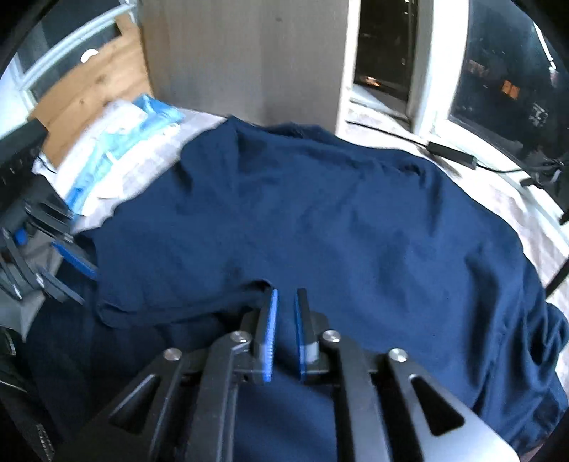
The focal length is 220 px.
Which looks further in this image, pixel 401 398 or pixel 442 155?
pixel 442 155

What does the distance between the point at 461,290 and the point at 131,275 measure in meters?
0.31

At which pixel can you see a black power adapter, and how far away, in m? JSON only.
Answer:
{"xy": [451, 150], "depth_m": 0.220}

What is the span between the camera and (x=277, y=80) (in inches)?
9.88

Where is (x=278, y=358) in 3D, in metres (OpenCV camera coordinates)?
(-0.004, 0.080, 0.129)

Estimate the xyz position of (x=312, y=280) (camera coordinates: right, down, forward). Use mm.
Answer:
(21, 33, 166)

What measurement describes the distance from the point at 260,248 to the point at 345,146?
0.15 m

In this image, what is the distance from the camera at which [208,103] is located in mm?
372

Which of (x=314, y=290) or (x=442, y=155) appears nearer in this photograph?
(x=314, y=290)

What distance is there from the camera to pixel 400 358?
2.47 inches

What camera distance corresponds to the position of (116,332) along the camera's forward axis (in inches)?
5.41

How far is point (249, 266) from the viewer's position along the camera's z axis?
17.2cm

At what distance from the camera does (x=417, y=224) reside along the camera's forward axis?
0.599 ft

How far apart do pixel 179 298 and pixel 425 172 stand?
11.16 inches

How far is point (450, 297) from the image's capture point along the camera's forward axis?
149mm

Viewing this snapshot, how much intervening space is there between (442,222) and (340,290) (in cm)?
13.1

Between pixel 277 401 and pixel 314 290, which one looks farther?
pixel 314 290

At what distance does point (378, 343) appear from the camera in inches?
5.40

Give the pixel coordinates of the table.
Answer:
(497, 188)
